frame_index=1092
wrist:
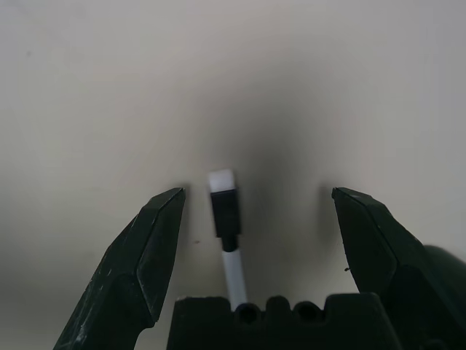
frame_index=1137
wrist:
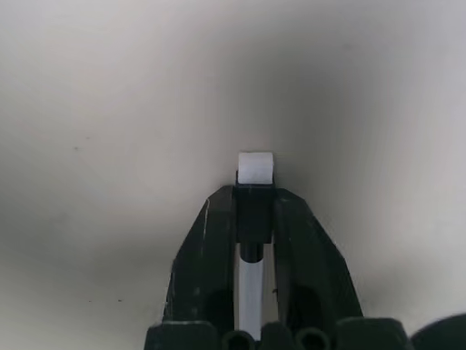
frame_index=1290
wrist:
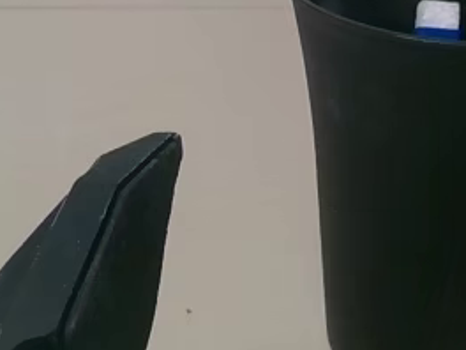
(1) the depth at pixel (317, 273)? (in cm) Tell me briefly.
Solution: 24.9 centimeters.
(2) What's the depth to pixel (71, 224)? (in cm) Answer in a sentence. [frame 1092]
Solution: The depth is 13.6 centimeters.
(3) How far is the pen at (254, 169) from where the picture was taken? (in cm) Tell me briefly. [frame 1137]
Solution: Estimated at 11.7 centimeters.
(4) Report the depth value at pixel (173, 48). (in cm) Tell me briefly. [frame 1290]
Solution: 41.7 centimeters or so.
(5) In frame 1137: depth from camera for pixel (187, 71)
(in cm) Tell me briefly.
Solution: Roughly 10.3 centimeters.
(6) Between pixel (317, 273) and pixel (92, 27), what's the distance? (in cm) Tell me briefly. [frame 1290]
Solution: Approximately 26.6 centimeters.
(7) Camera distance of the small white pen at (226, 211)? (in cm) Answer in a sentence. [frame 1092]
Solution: The depth is 13.7 centimeters.
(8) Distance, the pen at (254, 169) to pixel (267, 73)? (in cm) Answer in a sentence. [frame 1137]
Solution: I get 3.1 centimeters.
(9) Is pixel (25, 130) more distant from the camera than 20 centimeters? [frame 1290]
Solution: yes
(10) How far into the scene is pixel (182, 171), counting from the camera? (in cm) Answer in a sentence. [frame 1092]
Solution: The depth is 13.4 centimeters.
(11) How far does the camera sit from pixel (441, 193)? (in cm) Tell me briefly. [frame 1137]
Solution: Estimated at 12.4 centimeters.
